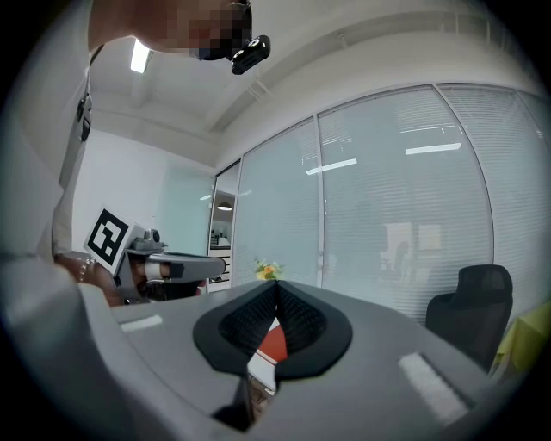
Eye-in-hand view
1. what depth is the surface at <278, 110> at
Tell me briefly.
4.8 feet.
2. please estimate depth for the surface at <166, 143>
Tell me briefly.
Around 5.7 feet.
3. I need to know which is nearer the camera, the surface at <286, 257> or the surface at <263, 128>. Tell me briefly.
The nearer one is the surface at <286, 257>.
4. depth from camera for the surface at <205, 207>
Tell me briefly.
About 7.2 feet from the camera.
